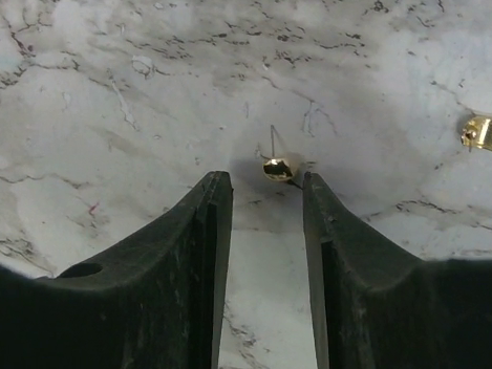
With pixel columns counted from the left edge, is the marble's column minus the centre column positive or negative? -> negative
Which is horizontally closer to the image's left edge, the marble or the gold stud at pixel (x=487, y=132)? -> the marble
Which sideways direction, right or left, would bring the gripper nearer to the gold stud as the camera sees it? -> right
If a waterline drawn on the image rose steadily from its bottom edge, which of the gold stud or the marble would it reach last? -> the marble
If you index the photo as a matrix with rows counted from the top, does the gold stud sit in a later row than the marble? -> yes
